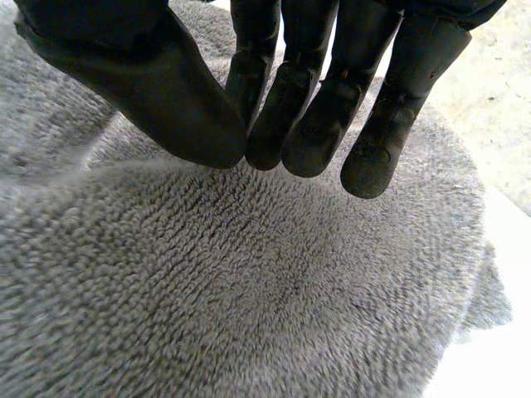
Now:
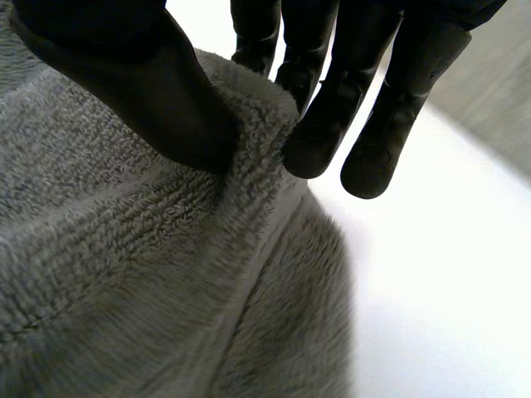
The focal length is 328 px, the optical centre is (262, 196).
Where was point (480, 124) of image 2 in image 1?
out of view
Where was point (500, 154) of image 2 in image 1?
out of view
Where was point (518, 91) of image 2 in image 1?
out of view
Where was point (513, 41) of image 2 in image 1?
out of view
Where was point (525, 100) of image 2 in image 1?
out of view
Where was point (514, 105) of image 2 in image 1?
out of view
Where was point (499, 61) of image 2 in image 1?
out of view
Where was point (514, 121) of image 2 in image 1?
out of view
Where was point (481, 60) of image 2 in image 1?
out of view
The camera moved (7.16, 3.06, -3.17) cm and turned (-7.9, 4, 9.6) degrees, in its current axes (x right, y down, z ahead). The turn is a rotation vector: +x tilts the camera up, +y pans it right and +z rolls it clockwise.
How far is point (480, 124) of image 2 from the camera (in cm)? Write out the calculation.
Match in image 1: out of view, so can't triangulate
Estimated depth ≈ 49.3 cm
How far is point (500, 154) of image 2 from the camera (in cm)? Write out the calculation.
Match in image 1: out of view, so can't triangulate
Estimated depth ≈ 47.9 cm
